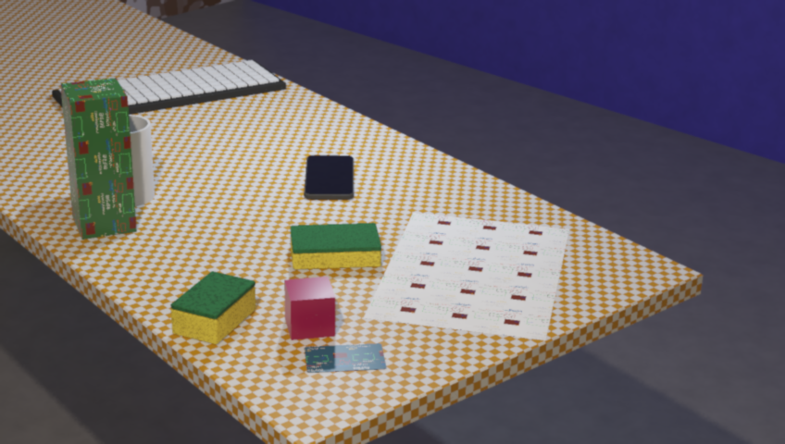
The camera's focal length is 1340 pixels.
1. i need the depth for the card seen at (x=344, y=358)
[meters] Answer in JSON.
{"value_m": 1.46}
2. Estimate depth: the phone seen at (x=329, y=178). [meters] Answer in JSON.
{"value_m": 1.89}
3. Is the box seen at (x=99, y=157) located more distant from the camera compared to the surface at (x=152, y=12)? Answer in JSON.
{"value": false}
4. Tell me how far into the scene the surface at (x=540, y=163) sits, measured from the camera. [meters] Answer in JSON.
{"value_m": 3.77}
